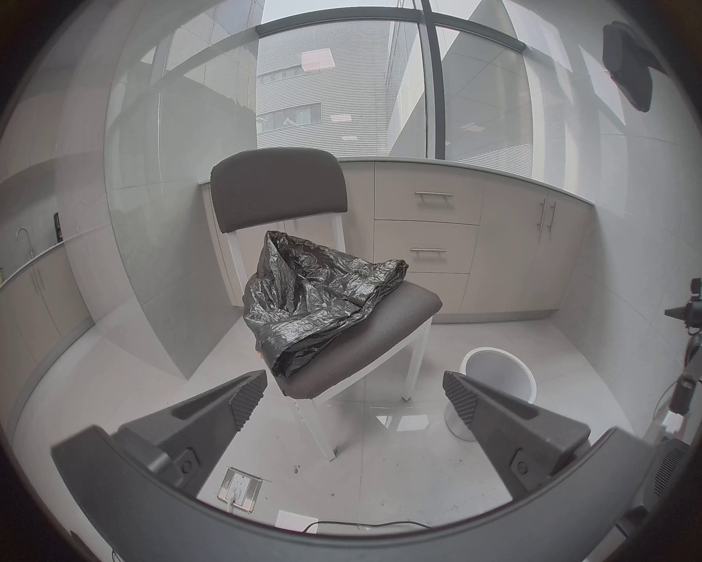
Seen from the camera, the surface at <332, 341> lies at a depth of 29 cm.
From the lens, the surface at <370, 183> is about 66 cm away.
From where the picture was taken, the surface at <231, 168> is about 36 cm away.
A straight line from the surface at <504, 229> to the surface at <422, 269> would be 42 cm long.
The surface at <455, 441> sits 44 cm from the camera.
Looking through the camera, the surface at <504, 229> is about 67 cm away.
From where the picture was taken, the surface at <420, 352> is about 49 cm away.
